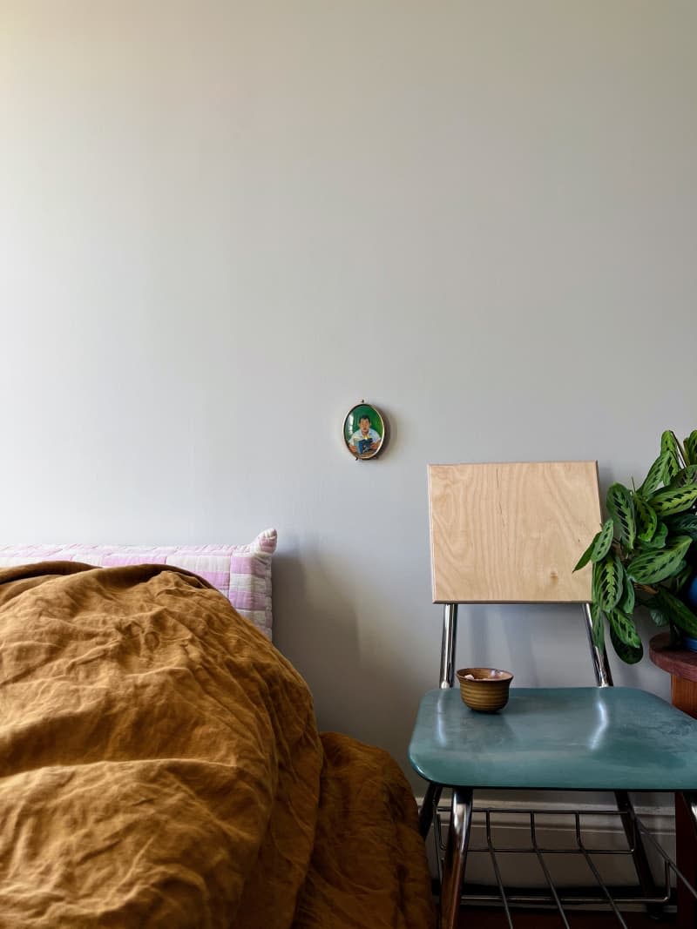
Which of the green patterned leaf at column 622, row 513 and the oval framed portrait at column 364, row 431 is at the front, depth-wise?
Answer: green patterned leaf
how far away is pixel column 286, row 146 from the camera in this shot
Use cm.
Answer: 227
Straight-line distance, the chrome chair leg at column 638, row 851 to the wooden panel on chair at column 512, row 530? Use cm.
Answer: 69
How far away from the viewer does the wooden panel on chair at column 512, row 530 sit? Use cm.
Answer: 202
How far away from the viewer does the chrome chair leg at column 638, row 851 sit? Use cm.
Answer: 194
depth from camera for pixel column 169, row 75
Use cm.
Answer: 234
